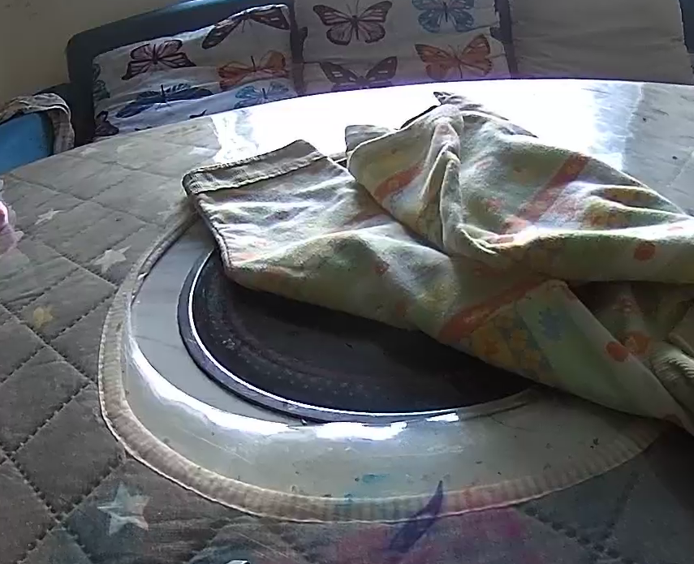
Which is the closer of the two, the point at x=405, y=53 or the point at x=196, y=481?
The point at x=196, y=481
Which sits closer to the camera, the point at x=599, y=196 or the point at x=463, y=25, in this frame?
The point at x=599, y=196
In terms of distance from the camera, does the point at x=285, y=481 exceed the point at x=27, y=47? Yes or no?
No
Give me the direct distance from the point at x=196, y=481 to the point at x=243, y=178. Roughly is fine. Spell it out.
Two hundred fifty-three millimetres
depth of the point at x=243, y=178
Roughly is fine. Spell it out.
Four hundred fifteen millimetres
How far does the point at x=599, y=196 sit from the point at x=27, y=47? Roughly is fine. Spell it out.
Two thousand ninety-two millimetres
